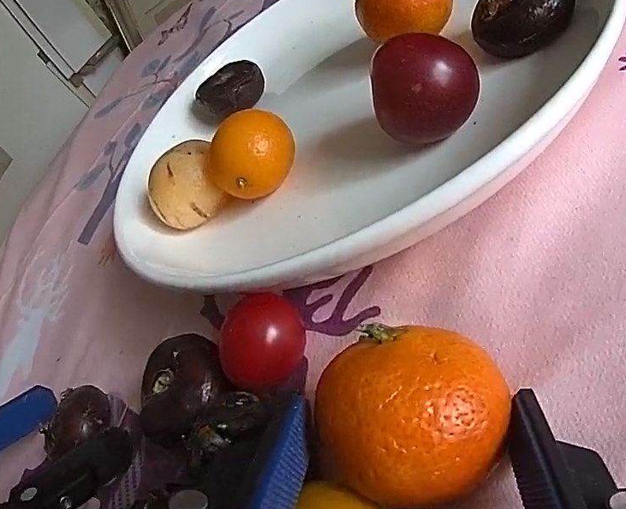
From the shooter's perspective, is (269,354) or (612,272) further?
(269,354)

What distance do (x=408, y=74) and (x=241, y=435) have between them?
4.91 inches

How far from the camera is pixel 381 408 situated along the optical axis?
0.10 m

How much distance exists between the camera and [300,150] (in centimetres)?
24.2

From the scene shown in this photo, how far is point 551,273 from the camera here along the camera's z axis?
139 millimetres

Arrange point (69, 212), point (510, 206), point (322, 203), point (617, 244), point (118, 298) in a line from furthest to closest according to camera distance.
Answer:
point (69, 212)
point (118, 298)
point (322, 203)
point (510, 206)
point (617, 244)

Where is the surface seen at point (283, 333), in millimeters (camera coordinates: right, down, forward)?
(-9, 24, 161)

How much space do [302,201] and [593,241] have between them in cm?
11.6

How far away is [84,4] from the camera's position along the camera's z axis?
1.36 meters

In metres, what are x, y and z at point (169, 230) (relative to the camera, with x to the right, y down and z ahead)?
(-0.067, -0.011, 0.241)

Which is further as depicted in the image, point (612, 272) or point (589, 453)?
point (612, 272)

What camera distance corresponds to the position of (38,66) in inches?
50.14

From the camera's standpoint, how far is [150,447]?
0.637 feet

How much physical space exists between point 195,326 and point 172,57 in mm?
399

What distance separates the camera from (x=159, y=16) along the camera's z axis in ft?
4.35

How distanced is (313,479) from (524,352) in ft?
0.21

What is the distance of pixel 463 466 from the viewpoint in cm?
9.8

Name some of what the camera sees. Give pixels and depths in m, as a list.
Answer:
- large tangerine (413,426): 0.099 m
- cherry tomato (263,340): 0.160 m
- white oval platter (520,133): 0.124 m
